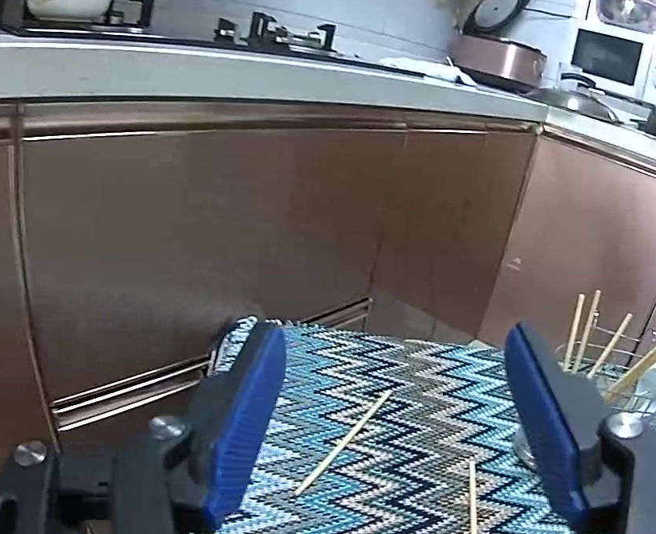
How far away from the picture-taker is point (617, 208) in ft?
3.452

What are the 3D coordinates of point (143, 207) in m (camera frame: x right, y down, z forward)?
(-0.192, -0.056, 0.479)

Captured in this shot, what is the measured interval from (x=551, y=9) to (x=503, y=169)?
944 millimetres

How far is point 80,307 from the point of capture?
1.554ft

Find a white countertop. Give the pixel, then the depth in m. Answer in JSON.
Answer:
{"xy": [86, 65], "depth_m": 0.362}

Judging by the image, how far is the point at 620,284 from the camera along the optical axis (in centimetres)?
108.6

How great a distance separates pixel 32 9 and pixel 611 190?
48.19 inches

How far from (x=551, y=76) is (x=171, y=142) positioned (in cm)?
158.5

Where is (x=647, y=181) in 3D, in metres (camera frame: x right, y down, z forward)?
(0.766, -0.188, 0.983)

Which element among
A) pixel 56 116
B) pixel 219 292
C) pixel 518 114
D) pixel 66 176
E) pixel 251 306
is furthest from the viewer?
pixel 518 114

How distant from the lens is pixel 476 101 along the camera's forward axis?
84.8cm

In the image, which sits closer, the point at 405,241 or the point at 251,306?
the point at 251,306

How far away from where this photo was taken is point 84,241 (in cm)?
44.6

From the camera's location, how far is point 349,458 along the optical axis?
0.471 metres

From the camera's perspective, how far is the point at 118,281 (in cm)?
49.6

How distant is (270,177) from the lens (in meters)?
0.589

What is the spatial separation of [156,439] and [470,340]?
1406mm

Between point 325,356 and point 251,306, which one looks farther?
point 251,306
